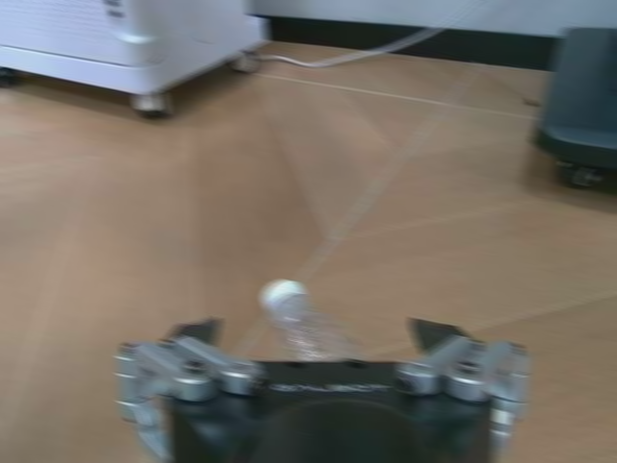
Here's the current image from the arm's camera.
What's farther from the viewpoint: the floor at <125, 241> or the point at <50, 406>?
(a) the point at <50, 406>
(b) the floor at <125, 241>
b
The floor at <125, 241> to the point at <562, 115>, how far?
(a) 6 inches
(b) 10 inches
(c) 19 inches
c
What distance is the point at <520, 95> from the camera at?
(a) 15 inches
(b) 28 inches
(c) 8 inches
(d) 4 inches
b
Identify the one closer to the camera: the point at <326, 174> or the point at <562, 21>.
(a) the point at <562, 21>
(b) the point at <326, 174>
b
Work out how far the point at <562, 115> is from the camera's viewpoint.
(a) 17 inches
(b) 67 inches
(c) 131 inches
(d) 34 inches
a
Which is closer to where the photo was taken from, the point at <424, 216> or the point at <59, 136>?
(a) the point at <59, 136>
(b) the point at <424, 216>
b
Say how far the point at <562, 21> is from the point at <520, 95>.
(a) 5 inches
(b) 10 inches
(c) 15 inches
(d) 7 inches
d
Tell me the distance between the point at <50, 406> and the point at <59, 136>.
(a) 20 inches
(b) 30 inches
a
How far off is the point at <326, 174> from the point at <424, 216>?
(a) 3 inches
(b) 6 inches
b
